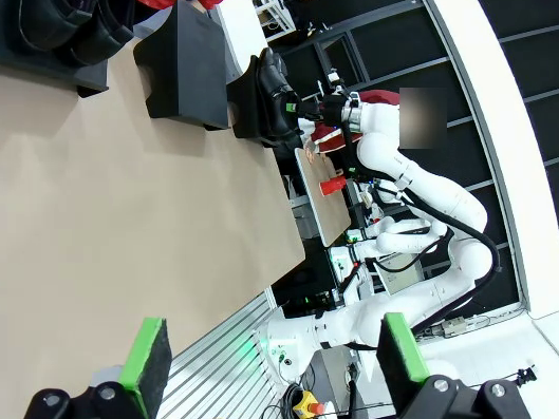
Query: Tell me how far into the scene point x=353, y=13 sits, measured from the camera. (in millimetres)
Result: It's roughly 4433 millimetres from the lens.
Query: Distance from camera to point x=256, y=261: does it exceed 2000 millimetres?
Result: nope
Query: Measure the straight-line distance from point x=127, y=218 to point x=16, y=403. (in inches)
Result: Roughly 12.5 inches in a straight line.
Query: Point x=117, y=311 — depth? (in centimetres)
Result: Roughly 46.5 centimetres.
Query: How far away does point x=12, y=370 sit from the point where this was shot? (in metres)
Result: Somewhere near 0.291 metres.
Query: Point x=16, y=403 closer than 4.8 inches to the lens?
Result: nope
